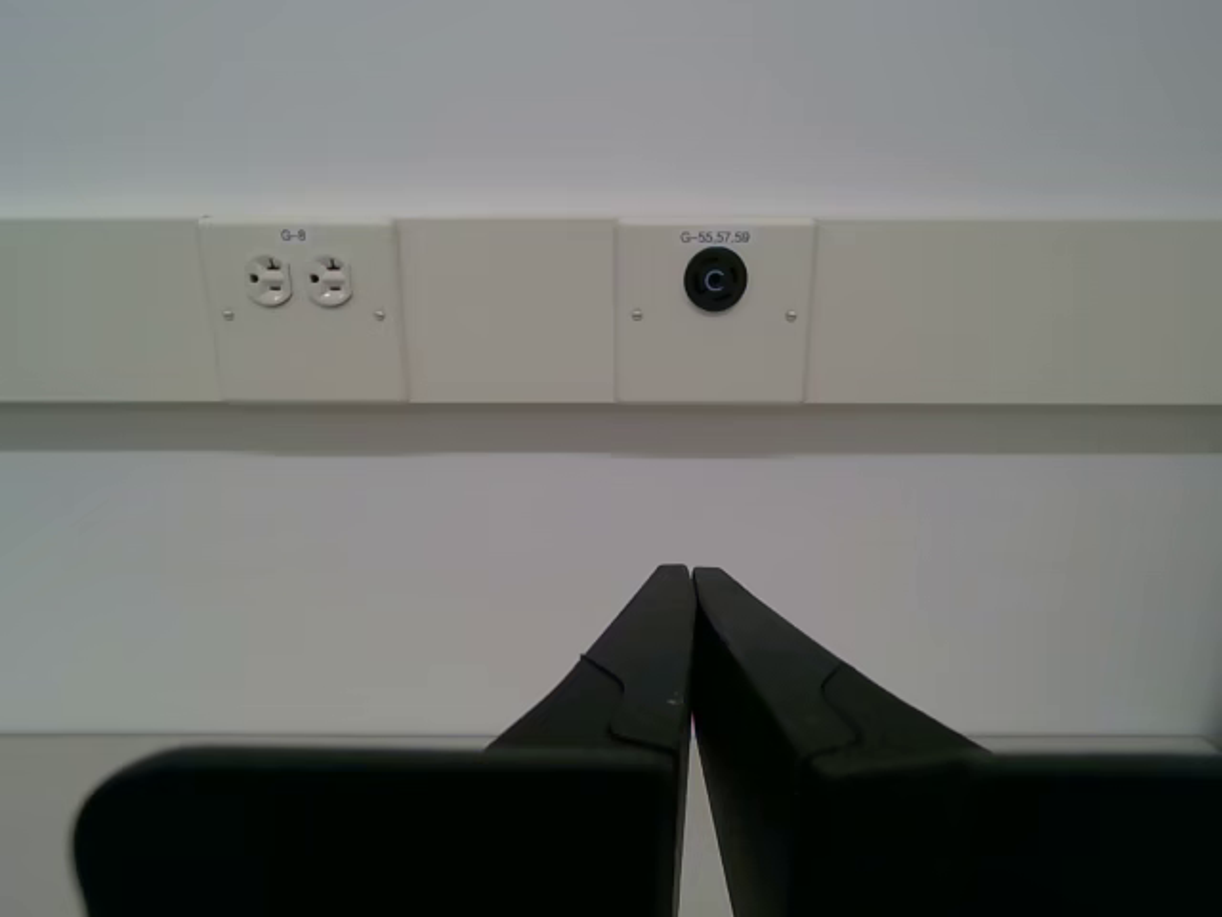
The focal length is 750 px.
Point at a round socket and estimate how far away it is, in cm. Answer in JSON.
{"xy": [715, 277], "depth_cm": 46.9}
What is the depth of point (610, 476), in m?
0.551
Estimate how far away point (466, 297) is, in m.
0.472
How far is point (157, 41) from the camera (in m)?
0.454
